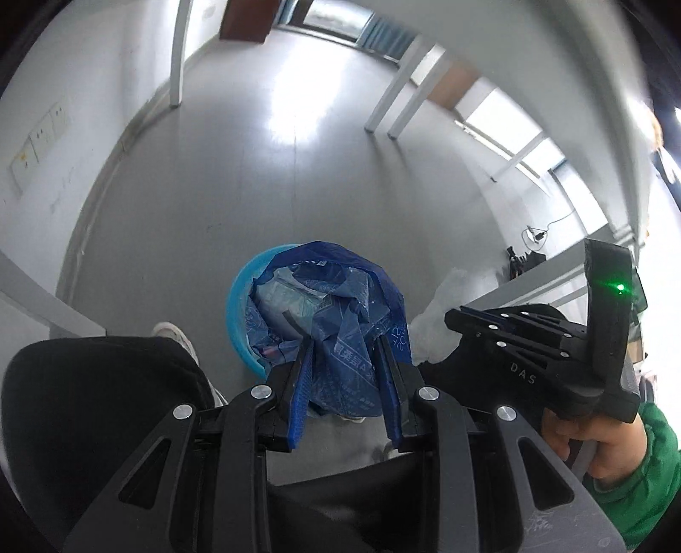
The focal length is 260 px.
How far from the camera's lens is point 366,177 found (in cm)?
104.2

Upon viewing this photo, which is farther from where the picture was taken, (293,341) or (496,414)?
(293,341)

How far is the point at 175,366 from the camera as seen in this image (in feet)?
0.925

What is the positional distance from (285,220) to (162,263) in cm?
40.0

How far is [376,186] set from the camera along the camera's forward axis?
1.044m

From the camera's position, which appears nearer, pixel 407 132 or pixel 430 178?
pixel 430 178

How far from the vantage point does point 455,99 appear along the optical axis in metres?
1.970

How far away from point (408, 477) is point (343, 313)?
0.249 m

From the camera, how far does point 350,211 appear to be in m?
0.922

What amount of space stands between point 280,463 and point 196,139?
1.113 meters

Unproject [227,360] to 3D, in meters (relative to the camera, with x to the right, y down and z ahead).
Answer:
(-0.285, 0.189, 0.568)

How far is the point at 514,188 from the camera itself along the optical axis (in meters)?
1.900

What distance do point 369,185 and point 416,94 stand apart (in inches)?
23.80

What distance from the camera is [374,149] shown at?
116.6 cm

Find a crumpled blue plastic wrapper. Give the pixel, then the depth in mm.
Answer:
(341, 306), 124 mm

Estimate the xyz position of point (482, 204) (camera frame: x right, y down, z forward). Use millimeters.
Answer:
(856, -483, 1408)

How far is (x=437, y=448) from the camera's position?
5.6 centimetres

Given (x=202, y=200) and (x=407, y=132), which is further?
(x=407, y=132)
